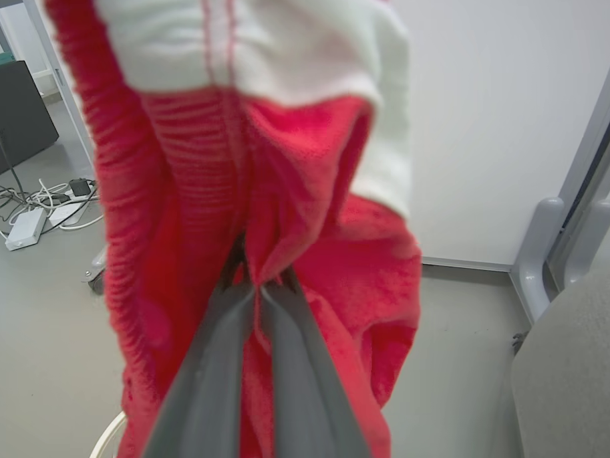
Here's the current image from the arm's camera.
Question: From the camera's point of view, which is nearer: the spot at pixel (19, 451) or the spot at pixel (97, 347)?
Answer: the spot at pixel (19, 451)

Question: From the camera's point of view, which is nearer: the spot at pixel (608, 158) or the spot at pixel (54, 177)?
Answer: the spot at pixel (608, 158)

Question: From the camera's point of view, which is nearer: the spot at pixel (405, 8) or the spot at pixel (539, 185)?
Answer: the spot at pixel (405, 8)

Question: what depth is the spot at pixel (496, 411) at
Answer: 556 mm

